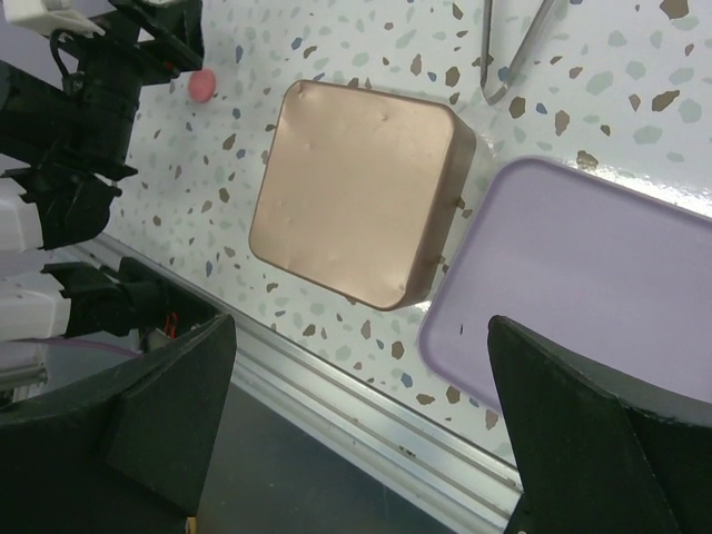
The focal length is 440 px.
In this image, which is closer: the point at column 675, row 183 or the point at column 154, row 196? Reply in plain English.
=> From the camera's viewpoint, the closer of the point at column 675, row 183 and the point at column 154, row 196 is the point at column 675, row 183.
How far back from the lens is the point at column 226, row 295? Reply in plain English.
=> The distance between the camera and the point at column 226, row 295 comes out to 22 in.
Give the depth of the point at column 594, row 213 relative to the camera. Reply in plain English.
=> The point at column 594, row 213 sits 14 in from the camera.
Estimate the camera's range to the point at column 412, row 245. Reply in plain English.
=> Looking through the camera, the point at column 412, row 245 is about 15 in away.
